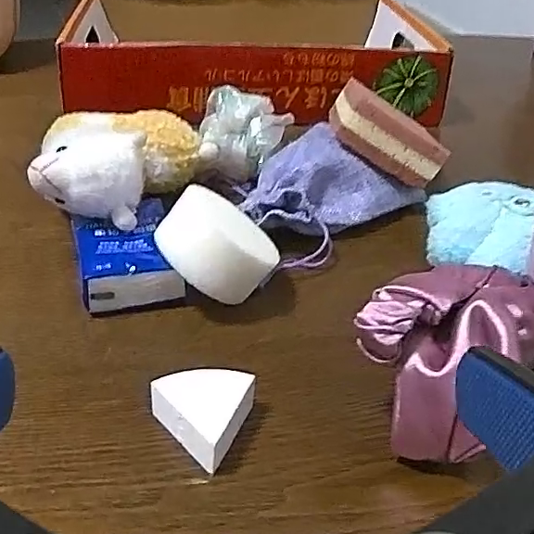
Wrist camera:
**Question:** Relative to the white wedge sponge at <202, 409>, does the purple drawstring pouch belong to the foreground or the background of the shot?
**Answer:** The background

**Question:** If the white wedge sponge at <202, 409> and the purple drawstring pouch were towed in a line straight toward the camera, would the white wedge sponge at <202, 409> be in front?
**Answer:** Yes

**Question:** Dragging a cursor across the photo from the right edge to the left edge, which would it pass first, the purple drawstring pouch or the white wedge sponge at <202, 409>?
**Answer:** The purple drawstring pouch

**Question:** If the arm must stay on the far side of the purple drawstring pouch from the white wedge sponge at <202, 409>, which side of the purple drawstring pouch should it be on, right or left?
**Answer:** Right

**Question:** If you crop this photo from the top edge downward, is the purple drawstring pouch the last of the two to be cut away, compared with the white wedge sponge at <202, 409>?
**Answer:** No

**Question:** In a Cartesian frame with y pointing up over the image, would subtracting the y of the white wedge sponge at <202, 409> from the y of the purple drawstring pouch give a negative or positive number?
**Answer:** Positive

